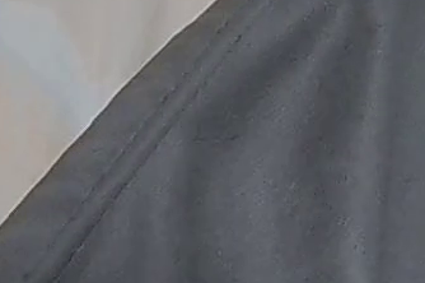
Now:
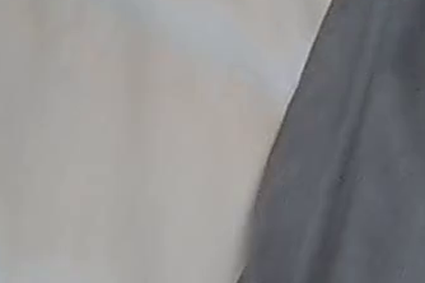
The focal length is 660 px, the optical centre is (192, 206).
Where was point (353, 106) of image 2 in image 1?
[139, 154]
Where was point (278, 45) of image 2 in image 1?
[96, 74]
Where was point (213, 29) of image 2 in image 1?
[36, 47]
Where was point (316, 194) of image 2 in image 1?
[67, 232]
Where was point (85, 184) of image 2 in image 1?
out of view
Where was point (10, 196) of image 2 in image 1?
out of view
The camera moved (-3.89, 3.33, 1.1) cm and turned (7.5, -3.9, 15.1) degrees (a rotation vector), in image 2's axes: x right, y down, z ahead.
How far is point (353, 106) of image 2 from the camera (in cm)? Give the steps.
In image 1: (139, 154)
Lens distortion: small
Without the rotation = (139, 154) rotated by (-7.5, 3.9, -15.1) degrees = (183, 249)
Shift in x = 183 - 353 = -170 px
Pixels from centre = 183 - 192 = -9 px
Depth = (focal length * move right - pixels from centre * move ahead) / shift = (660 * (-3.89) - (-9) * 1.1) / (-170) = (-2567.4 - (-9.9)) / (-170) = -2557.5 / (-170) = 15.0 cm
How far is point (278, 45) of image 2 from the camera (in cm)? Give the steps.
In image 1: (96, 74)
Lens distortion: small
Without the rotation = (96, 74) rotated by (-7.5, 3.9, -15.1) degrees = (123, 185)
Shift in x = 123 - 278 = -155 px
Pixels from centre = 123 - 192 = -69 px
Depth = (focal length * move right - pixels from centre * move ahead) / shift = (660 * (-3.89) - (-69) * 1.1) / (-155) = (-2567.4 - (-75.9)) / (-155) = -2491.5 / (-155) = 16.1 cm
